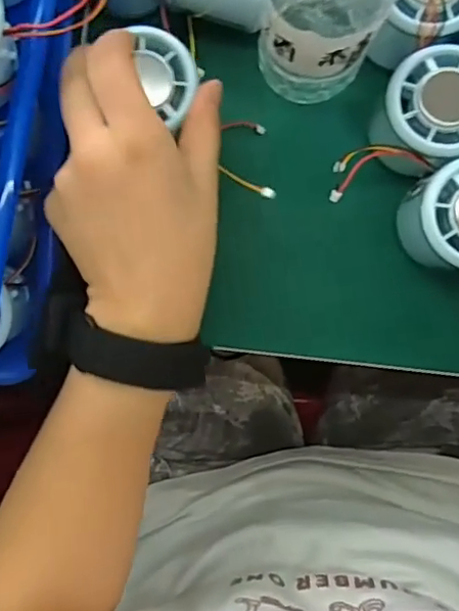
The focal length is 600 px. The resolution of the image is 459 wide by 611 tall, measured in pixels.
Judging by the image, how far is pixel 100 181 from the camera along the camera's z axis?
25.7 cm

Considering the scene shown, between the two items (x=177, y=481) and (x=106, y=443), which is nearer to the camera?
(x=106, y=443)

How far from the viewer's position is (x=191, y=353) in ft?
0.949

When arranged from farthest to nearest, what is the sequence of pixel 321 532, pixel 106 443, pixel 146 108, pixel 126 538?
pixel 321 532, pixel 126 538, pixel 106 443, pixel 146 108

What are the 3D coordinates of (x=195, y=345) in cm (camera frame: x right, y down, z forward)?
(-1.7, 1.9, 29.1)

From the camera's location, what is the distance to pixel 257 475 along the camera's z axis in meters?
0.503

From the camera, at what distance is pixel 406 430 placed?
0.541 m

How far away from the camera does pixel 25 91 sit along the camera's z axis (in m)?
0.279

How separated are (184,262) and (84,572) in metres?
0.170

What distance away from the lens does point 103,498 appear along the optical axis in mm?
311

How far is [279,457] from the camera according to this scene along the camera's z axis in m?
0.519

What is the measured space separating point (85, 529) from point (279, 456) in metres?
0.240

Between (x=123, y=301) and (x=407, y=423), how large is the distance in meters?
0.353

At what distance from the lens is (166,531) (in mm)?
469

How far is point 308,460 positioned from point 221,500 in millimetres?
79

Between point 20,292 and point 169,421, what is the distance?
0.229 meters

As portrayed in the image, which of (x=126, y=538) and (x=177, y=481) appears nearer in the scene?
(x=126, y=538)

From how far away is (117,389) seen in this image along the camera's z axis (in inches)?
11.31

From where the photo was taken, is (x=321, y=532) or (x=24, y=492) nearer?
(x=24, y=492)

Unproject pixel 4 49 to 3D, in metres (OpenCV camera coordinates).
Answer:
(-0.106, -0.121, 0.268)

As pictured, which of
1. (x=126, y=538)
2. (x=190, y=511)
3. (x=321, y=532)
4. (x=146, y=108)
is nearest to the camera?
(x=146, y=108)

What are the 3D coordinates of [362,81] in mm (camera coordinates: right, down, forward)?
(79, -134, 359)

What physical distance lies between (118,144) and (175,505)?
331mm
